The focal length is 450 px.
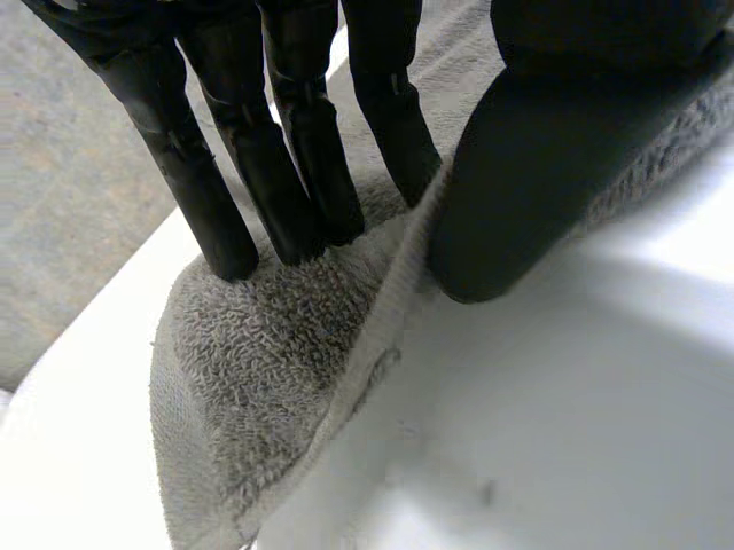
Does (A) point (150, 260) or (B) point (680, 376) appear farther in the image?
(A) point (150, 260)

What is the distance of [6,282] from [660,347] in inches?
25.89

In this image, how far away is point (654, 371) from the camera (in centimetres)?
13.0

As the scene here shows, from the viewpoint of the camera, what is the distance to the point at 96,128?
537 mm

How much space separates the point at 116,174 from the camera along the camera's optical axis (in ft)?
1.834

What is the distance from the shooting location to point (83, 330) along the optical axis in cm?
50.3

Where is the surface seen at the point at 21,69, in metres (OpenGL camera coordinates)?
(-0.381, 0.230, -0.490)

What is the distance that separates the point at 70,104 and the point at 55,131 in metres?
0.035

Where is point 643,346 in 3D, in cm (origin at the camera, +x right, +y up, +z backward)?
(8.3, -2.0, -13.5)

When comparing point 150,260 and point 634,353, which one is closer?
point 634,353

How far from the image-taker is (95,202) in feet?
1.824

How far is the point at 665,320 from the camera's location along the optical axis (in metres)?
0.137

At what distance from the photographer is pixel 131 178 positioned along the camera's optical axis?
568 mm

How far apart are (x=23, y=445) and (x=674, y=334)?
18.93 inches

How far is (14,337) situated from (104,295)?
0.129 metres

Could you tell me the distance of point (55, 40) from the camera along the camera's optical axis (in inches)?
19.62

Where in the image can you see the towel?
(265, 367)
